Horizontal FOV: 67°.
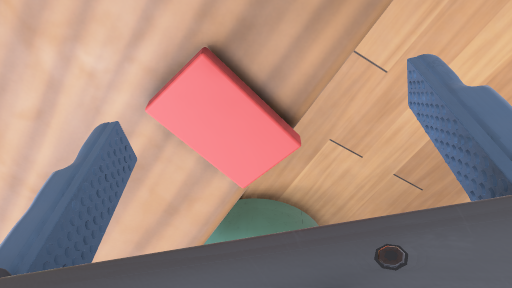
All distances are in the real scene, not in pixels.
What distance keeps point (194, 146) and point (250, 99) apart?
4.6 centimetres

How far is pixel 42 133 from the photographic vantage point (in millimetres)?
242

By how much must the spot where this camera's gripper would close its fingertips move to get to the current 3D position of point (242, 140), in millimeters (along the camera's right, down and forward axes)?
(-10, 10, 77)

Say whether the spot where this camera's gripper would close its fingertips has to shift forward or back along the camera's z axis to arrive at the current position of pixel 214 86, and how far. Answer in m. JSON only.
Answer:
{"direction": "forward", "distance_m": 0.058}

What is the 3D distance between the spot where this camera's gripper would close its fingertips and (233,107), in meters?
0.07

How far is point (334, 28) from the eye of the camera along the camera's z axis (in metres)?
0.20

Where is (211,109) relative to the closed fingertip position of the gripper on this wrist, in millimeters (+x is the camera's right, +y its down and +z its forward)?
(-27, -7, 65)

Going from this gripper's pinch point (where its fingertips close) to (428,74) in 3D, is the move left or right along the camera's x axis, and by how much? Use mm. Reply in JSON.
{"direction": "right", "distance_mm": 54}

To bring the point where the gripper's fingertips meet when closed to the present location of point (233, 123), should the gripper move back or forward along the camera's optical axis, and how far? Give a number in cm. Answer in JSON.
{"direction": "forward", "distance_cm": 7.0}

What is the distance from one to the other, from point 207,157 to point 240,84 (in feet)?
0.17

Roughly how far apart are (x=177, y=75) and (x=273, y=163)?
0.08m

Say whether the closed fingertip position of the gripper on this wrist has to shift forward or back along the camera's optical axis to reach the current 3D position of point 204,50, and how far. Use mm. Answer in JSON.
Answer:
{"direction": "forward", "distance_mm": 52}

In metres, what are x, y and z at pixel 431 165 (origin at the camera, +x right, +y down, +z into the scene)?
(0.563, 0.069, 1.250)

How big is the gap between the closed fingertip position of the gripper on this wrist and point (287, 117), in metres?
0.08

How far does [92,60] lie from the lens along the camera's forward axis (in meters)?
0.21

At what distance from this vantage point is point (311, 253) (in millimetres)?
62

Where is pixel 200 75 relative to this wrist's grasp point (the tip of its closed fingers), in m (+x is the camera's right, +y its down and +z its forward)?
(-0.031, -0.024, 0.054)

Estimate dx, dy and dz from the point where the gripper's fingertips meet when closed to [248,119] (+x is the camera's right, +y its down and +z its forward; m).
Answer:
(-0.006, -0.002, 0.069)

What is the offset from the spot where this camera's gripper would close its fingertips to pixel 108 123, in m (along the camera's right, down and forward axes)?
(-0.060, 0.004, 0.001)

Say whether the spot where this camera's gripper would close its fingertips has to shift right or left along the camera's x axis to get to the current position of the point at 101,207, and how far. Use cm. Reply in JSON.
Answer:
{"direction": "left", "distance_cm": 5.4}
